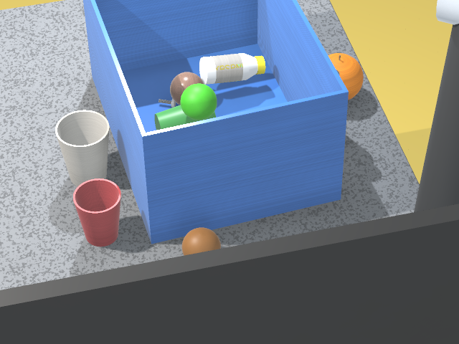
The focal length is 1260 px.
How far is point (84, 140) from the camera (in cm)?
196.5
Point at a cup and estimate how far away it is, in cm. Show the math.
Location: (79, 136)
Opposite edges: (77, 111), (96, 178)
Size in pixels = sqrt((96 - 77)^2 + (178 - 111)^2) = 70 px
Real size ≈ 10.7 cm
Distance = focal length * real size / size in pixels = 1260 * 10.7 / 70 = 192.6 cm
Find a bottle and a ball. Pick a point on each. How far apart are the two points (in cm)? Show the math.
Bottle: at (230, 67), depth ≈ 205.0 cm
Ball: at (200, 241), depth ≈ 180.2 cm
Offset across the image ≈ 27.3 cm
Depth offset = 205.0 - 180.2 = 24.8 cm
Total distance = sqrt(offset across the image^2 + depth offset^2) = sqrt(27.3^2 + 24.8^2) = 36.9 cm
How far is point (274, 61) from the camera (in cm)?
211.3
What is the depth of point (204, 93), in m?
1.926
